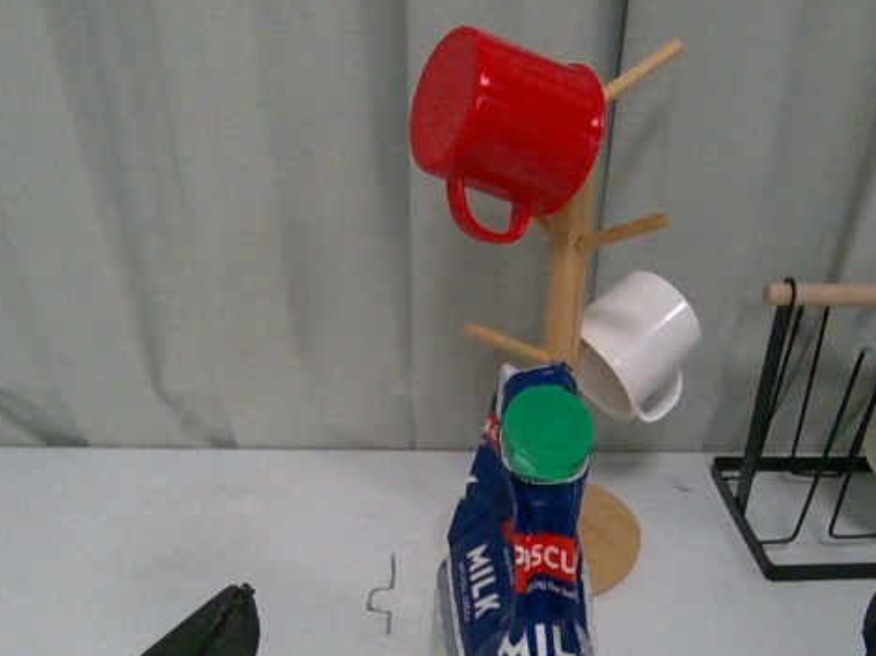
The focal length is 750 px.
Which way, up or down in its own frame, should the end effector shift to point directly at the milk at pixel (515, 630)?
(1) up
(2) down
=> 2
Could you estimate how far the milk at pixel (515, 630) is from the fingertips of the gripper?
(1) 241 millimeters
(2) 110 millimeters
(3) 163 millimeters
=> 3
